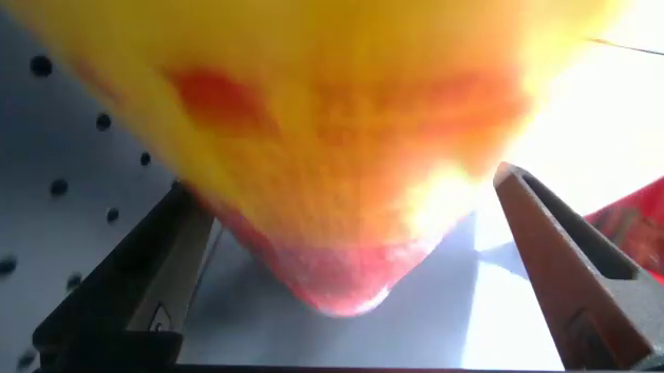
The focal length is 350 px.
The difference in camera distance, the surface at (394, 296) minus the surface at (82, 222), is 8.6 centimetres.
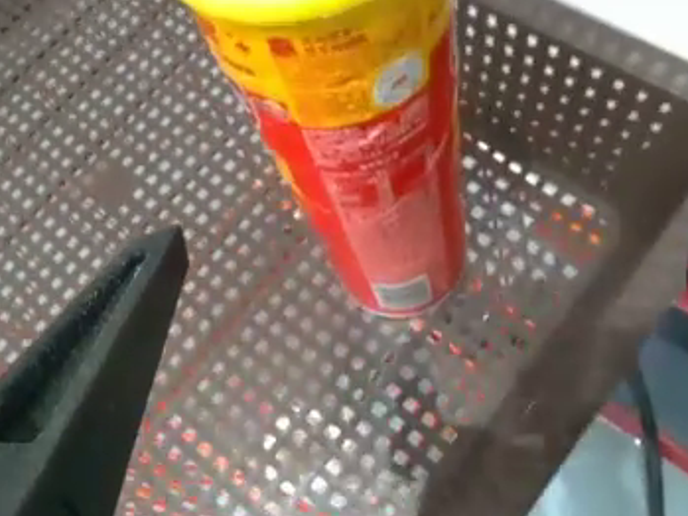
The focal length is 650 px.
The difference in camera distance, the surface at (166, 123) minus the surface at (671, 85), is 12.5 centimetres.
